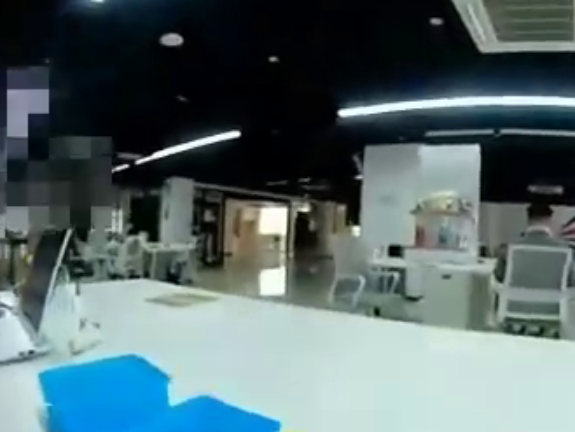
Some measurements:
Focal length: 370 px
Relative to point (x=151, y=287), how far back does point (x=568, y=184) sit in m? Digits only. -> 2.0
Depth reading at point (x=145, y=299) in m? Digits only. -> 1.2
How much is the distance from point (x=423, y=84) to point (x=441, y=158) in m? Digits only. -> 1.0
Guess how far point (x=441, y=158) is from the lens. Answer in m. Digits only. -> 3.8
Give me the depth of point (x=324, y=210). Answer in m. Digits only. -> 4.2
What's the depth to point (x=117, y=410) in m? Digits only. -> 0.4
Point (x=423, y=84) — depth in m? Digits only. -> 3.1
